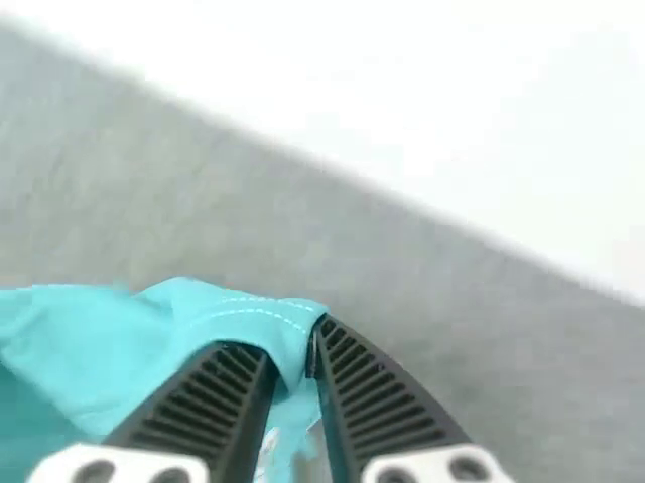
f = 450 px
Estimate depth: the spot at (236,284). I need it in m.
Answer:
It's 0.405 meters away.
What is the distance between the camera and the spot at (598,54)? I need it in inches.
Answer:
Looks like 13.2 inches.
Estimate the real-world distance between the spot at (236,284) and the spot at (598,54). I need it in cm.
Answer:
34.0 centimeters
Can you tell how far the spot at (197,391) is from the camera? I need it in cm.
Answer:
The spot at (197,391) sits about 9.4 centimeters away.
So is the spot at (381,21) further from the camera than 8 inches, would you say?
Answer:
Yes
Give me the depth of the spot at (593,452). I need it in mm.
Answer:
It's roughly 403 millimeters from the lens.
